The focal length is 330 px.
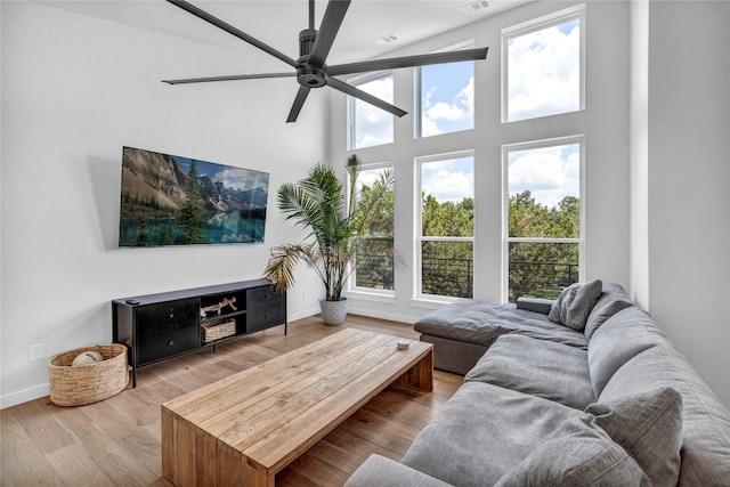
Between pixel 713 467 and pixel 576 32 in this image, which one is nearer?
pixel 713 467

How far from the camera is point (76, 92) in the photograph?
284 centimetres

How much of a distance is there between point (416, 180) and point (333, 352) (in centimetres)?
297

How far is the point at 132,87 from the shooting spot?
10.4 ft

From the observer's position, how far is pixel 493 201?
4055mm

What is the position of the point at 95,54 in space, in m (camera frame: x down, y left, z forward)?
(-1.66, 2.36, 2.93)

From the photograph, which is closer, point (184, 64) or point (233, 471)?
point (233, 471)

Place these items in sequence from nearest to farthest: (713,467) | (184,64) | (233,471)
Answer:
1. (713,467)
2. (233,471)
3. (184,64)

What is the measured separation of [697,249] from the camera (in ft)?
7.61

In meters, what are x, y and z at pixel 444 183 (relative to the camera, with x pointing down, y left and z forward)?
(-0.82, -1.07, 4.54)

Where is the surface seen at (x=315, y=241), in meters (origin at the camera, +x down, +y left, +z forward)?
(-0.03, 0.74, 4.97)

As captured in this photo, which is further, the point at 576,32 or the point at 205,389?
the point at 576,32

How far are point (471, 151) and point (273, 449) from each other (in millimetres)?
3897

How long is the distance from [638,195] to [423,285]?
2.60m

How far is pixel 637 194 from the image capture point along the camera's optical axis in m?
2.91

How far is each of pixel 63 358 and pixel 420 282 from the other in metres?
3.84

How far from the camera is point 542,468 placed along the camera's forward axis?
0.84 meters

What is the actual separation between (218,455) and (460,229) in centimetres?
368

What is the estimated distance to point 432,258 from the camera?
464 cm

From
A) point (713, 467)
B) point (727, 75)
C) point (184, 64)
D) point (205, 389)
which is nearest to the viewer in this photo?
point (713, 467)

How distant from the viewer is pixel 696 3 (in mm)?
2305

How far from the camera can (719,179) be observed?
2.25 meters

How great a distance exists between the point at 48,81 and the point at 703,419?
4311 millimetres
